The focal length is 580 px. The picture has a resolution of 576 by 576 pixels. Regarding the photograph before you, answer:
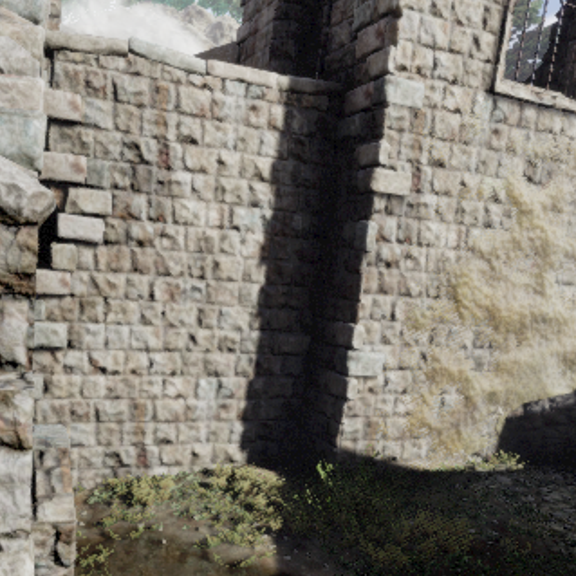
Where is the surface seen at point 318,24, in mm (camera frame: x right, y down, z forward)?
(537, -6125, 15368)

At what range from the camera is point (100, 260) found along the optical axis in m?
8.88

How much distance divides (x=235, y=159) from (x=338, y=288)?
273cm

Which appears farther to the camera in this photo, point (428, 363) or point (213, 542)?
point (428, 363)

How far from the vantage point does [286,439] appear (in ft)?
35.4

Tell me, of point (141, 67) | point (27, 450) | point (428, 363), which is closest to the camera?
point (27, 450)

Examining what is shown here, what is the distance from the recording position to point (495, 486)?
34.4 ft

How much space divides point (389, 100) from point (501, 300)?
4110 millimetres

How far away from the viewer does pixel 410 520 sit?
909 cm

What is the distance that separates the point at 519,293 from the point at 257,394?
5039 millimetres

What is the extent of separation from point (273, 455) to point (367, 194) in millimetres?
4879

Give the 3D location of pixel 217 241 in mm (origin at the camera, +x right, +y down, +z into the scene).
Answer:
(-1234, -735, 9843)

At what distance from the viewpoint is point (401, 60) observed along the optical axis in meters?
9.76

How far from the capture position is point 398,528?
27.8 ft

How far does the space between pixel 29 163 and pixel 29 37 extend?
297 centimetres

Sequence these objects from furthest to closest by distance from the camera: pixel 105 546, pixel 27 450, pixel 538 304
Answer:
pixel 538 304
pixel 105 546
pixel 27 450

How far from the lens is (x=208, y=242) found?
9.76m

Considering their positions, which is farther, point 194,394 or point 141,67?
point 194,394

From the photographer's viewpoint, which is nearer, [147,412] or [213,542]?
[213,542]

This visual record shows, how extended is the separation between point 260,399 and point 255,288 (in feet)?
6.69

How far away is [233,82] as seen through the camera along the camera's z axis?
981 centimetres

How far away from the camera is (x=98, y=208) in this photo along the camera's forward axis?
28.7ft

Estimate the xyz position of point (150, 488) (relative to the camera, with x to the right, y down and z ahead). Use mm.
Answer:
(-2325, 3400, 9176)
